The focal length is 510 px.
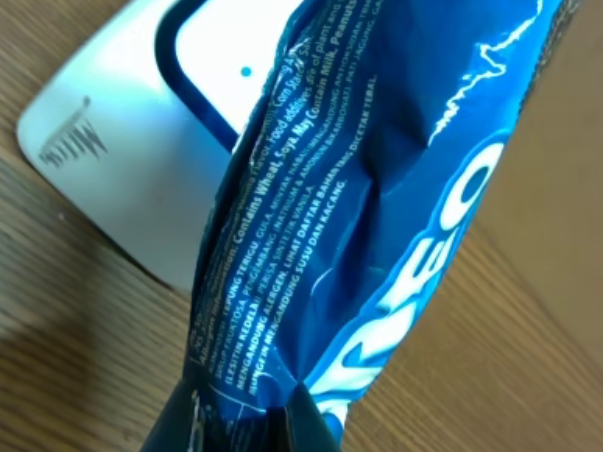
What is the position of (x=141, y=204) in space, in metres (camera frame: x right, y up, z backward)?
(-0.057, 0.007, -0.172)

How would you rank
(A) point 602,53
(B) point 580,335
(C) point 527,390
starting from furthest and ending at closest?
(B) point 580,335
(C) point 527,390
(A) point 602,53

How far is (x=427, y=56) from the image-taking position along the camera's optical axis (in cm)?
7.2

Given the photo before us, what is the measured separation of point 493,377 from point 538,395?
0.208 ft

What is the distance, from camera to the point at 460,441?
1.038ft

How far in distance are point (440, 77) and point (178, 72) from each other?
9.1 centimetres

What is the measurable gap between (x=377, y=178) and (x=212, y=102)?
8.6cm

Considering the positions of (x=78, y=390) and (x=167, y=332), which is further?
(x=167, y=332)

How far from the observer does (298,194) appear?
76mm

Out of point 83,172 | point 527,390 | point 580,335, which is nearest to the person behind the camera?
point 83,172

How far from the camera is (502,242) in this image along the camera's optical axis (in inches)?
15.22

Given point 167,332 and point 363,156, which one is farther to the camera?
point 167,332

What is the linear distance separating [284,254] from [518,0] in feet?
0.156

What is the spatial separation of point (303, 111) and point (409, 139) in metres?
0.016

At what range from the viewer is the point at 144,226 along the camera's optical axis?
183 mm

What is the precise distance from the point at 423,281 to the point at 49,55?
165 millimetres

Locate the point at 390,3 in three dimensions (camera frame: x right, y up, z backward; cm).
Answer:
(1.2, 3.2, -7.4)

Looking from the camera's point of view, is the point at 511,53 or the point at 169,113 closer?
the point at 511,53

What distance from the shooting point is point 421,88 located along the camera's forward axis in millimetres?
73

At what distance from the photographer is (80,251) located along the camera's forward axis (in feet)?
0.581

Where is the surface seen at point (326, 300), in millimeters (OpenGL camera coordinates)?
(3, -11, -77)

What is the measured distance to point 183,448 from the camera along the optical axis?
0.063 metres

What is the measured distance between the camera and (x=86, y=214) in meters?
0.179
